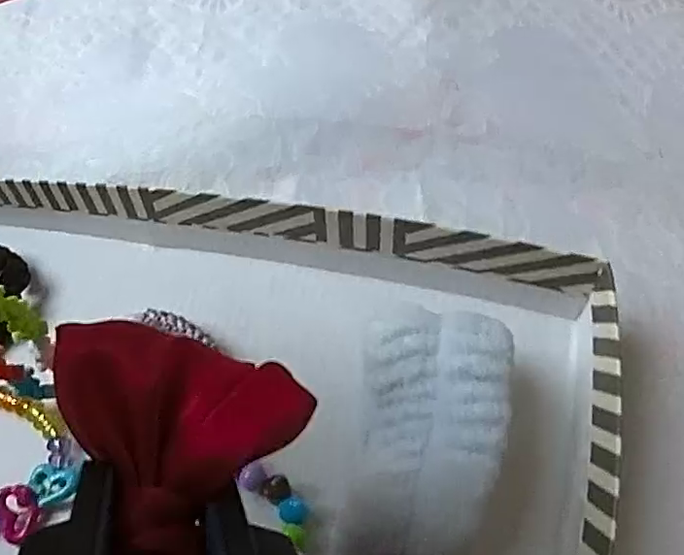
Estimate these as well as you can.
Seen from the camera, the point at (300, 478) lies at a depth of 19.3 cm.
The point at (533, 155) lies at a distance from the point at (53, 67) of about 25.4 cm.
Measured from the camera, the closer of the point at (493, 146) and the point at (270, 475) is the point at (270, 475).
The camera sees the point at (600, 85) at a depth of 25.7 cm.
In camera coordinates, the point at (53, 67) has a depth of 29.1 cm.
